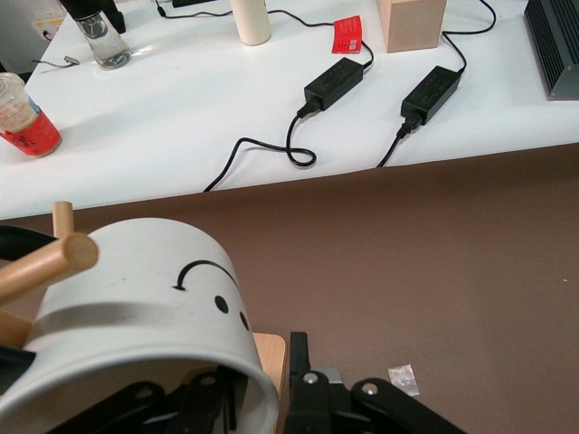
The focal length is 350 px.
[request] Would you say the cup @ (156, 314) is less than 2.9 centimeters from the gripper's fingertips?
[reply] No
